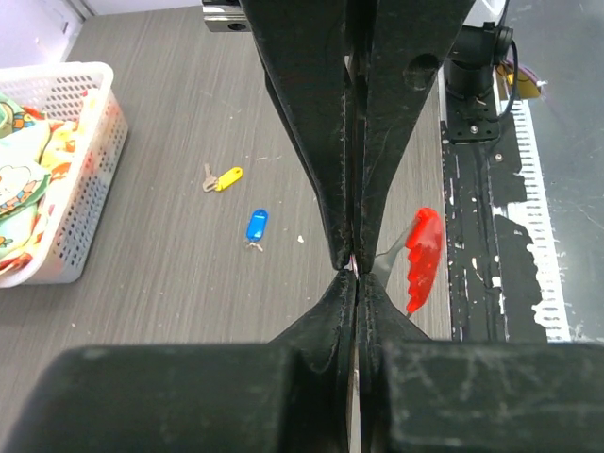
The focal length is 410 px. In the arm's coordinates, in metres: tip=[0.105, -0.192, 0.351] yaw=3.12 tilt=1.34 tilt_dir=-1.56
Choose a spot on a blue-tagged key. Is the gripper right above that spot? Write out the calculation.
Blue-tagged key: at (257, 225)
Where the gripper would land: (354, 277)
Gap right in the image ≈ -0.188 m
Gap up in the image ≈ 0.205 m
Image right, in the arm's axes = (cos(yaw), sin(yaw)) = (cos(3.12), sin(3.12)) = (-1.000, 0.022)
Image up, in the arm's axes = (-sin(yaw), cos(yaw)) = (-0.022, -1.000)
Move = gap right × image right + gap up × image up = -0.188 × (-1.000, 0.022) + 0.205 × (-0.022, -1.000) = (0.183, -0.209) m
Target = tip + move = (0.105, -0.192) + (0.183, -0.209) = (0.288, -0.401) m
Distance to move = √(0.183² + (-0.209)²) = 0.278 m
Lined up (within 0.02 m)? 0.278 ≥ 0.02, so no
